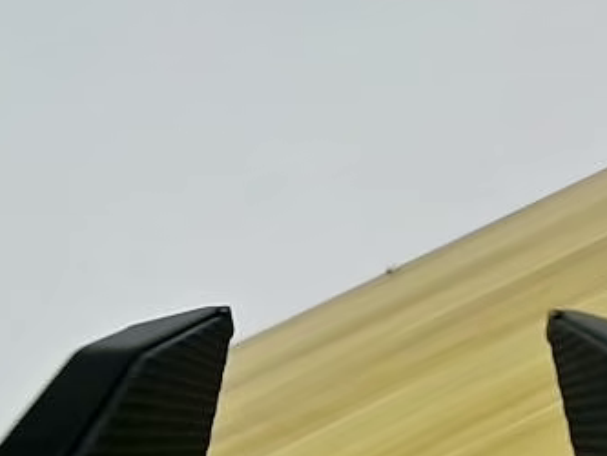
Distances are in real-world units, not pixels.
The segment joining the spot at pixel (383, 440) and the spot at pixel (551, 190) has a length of forty-nine centimetres.
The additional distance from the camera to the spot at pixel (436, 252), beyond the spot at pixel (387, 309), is eleven centimetres.
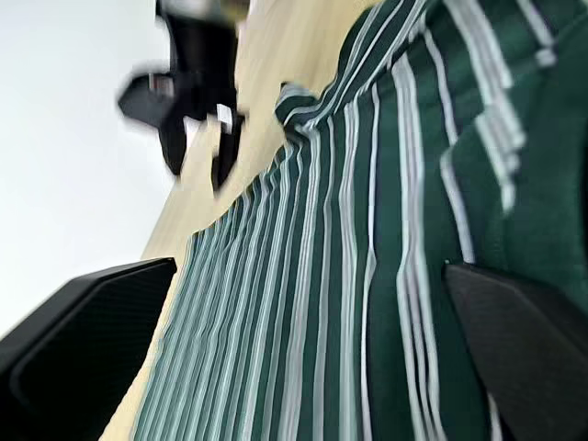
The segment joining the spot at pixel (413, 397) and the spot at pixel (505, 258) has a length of six centimetres.
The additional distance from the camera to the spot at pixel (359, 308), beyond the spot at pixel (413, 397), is three centimetres.
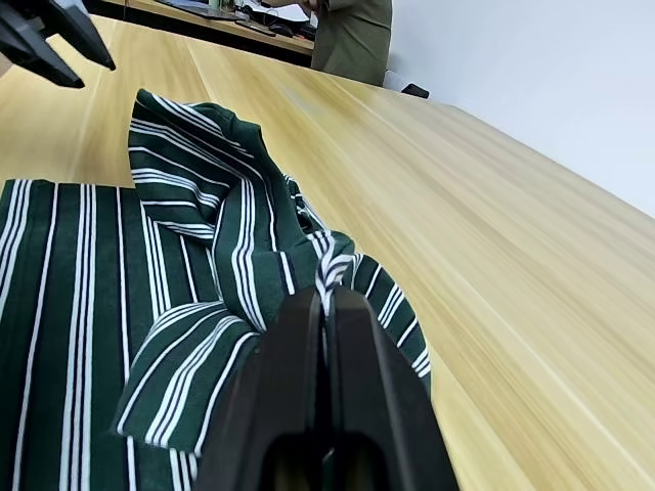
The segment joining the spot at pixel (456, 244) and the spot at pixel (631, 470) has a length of twenty-one centimetres.
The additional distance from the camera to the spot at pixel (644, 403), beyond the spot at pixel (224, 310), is five centimetres.
